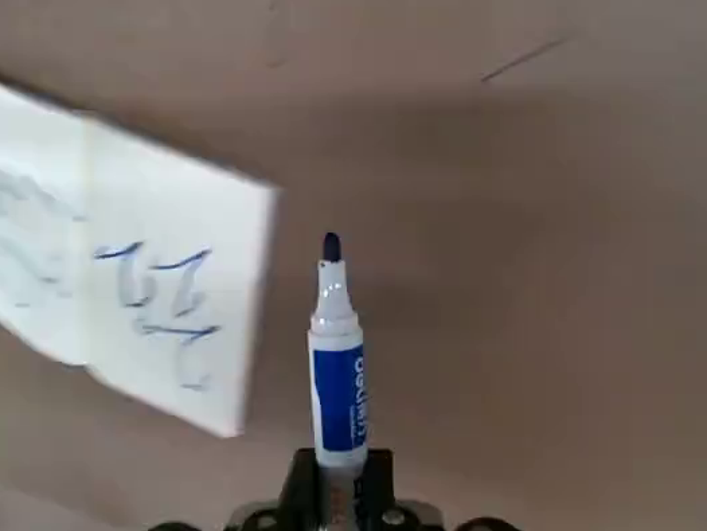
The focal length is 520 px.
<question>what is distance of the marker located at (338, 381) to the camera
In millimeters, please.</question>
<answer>About 136 mm.</answer>
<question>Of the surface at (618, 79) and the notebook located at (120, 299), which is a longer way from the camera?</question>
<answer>The notebook located at (120, 299) is the farther one.</answer>
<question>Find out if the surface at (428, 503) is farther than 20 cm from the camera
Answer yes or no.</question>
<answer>Yes.</answer>
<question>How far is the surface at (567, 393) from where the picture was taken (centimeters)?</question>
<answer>Somewhere near 28.6 cm.</answer>
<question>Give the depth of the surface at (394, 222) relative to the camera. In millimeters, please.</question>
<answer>Close to 293 mm.</answer>
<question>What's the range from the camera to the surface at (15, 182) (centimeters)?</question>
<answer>About 39.0 cm from the camera.</answer>
